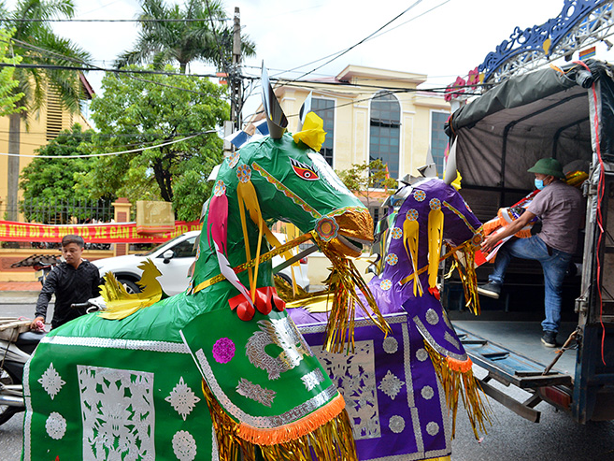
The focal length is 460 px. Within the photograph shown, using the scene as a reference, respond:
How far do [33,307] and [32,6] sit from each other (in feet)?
36.0

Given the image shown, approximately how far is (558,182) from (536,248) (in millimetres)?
610

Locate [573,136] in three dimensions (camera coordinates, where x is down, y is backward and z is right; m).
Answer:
(-1.07, -5.15, 3.02)

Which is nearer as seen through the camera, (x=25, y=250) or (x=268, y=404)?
(x=268, y=404)

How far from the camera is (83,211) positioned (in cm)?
1251

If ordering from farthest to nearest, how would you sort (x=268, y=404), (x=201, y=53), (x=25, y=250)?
(x=201, y=53)
(x=25, y=250)
(x=268, y=404)

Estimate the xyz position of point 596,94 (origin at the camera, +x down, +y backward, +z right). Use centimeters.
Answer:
(-86, -290, 185)

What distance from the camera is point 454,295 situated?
4.59m

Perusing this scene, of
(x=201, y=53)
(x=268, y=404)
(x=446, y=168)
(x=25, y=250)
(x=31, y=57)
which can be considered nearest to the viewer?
(x=268, y=404)

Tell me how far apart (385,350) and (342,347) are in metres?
0.91

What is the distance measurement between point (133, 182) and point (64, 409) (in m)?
12.6

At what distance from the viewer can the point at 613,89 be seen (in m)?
2.93

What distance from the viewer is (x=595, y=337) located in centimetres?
282

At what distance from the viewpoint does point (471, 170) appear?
501cm

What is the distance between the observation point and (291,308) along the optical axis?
2651 mm

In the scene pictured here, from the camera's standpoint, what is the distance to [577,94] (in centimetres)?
408

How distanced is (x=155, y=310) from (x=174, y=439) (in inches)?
21.3

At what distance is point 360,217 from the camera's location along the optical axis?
166 cm

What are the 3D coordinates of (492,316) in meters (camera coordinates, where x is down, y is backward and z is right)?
(0.91, -4.81, 1.97)

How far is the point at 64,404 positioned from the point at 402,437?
6.26 feet

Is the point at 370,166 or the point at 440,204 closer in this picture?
the point at 440,204

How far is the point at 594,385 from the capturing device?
9.17ft
